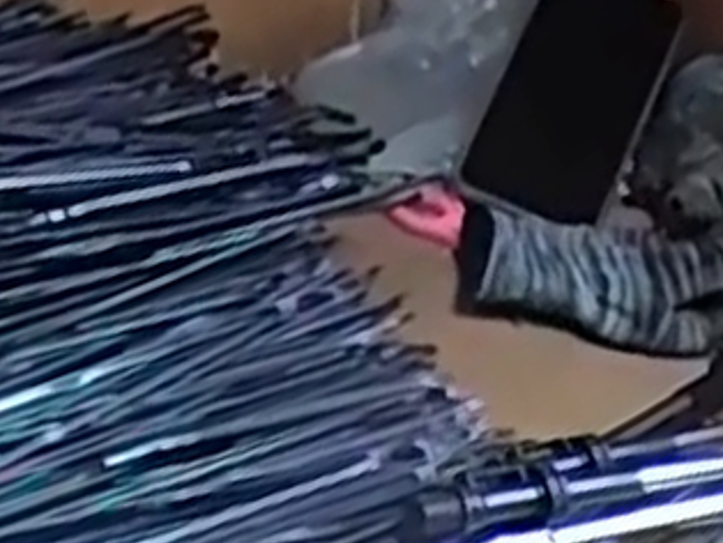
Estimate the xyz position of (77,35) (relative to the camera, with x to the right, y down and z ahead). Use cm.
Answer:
(-12.5, -10.4, 71.2)

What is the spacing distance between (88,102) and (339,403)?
0.18m

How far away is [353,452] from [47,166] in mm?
170

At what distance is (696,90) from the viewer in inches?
33.34

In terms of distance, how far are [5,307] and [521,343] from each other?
0.824 feet

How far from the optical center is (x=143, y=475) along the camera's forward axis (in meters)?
0.54

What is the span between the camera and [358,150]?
69.9 cm

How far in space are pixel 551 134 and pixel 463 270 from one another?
0.11 metres

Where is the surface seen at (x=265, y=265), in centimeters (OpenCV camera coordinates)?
(-3.6, -0.2, 61.0)

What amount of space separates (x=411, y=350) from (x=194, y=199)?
105 mm

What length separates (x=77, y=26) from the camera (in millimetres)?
718

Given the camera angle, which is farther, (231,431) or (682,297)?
(682,297)

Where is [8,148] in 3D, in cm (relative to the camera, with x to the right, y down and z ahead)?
(-13.9, -4.9, 63.4)

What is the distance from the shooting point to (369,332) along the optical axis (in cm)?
60.5

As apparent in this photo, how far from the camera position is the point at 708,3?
96.6 cm

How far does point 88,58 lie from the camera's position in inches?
27.41

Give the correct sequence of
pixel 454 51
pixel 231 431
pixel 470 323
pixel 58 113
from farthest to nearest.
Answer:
pixel 454 51 → pixel 470 323 → pixel 58 113 → pixel 231 431

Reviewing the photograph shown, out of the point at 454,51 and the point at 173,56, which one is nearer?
the point at 173,56

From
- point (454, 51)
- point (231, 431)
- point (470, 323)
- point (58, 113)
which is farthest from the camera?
point (454, 51)

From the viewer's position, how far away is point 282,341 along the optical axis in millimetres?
588

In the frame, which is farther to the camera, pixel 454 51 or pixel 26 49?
pixel 454 51

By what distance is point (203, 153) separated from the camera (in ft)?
2.12

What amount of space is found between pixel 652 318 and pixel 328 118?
0.17 m
